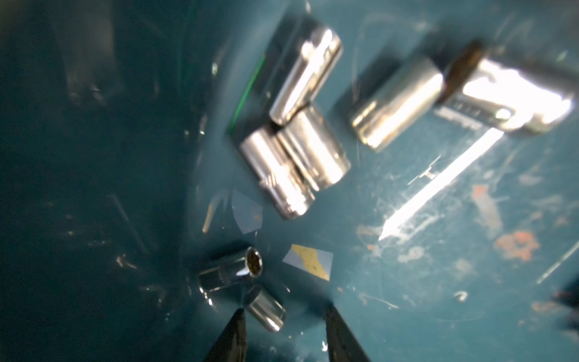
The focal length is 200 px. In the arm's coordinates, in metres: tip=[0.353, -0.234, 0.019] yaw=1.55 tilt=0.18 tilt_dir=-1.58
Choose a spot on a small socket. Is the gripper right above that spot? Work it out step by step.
Small socket: at (264, 308)
Spot straight below the gripper: (287, 302)
Offset right in the image: about -0.009 m
Offset up in the image: about 0.004 m
Image right, in the arm's axes = (cos(yaw), sin(yaw)) = (cos(1.55), sin(1.55)) = (0.021, 1.000)
Image up, in the arm's axes = (-sin(yaw), cos(yaw)) = (-1.000, 0.021)
Move = offset right * image right + offset up * image up = -0.009 * (0.021, 1.000) + 0.004 * (-1.000, 0.021) = (-0.004, -0.009) m
Target = tip + move = (0.353, -0.234) + (-0.004, -0.009) = (0.349, -0.243) m
Length of the move = sqrt((-0.004)^2 + (-0.009)^2) = 0.010 m
Lined up (within 0.02 m)? 0.010 < 0.02, so yes
